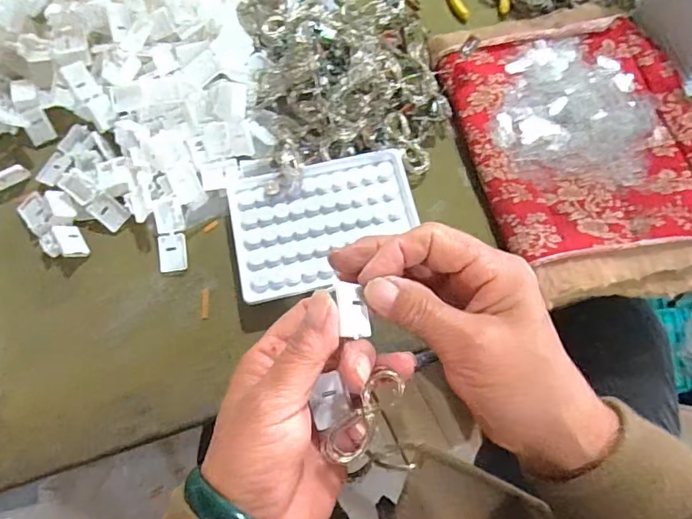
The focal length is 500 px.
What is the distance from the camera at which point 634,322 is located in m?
0.406

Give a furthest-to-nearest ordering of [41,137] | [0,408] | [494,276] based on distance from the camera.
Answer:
[41,137] > [0,408] > [494,276]

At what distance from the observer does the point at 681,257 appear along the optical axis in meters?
0.351

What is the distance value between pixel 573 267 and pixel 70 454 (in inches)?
14.13

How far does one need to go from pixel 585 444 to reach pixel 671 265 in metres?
0.187

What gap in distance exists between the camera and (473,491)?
0.389 metres

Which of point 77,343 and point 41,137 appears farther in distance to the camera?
point 41,137

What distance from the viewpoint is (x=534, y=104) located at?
0.391 m

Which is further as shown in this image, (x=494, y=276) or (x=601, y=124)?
(x=601, y=124)

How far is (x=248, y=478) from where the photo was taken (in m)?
0.209

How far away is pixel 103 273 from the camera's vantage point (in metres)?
0.355

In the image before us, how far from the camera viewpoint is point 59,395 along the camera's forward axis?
328 mm

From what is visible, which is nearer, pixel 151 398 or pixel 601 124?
pixel 151 398

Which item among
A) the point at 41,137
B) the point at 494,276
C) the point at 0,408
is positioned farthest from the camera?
the point at 41,137

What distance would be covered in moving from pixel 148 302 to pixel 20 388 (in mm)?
102

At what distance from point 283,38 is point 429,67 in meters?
0.121

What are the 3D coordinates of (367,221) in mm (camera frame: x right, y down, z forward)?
(15, -27, 356)

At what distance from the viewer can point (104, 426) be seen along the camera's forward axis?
0.321 metres

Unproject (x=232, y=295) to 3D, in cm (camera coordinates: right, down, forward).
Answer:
(-8.2, 2.6, 35.5)

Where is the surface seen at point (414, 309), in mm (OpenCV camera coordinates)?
(32, 24, 238)

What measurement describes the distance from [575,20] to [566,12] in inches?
0.69

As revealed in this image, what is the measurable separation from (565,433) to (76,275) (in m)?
0.328

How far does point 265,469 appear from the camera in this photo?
210mm
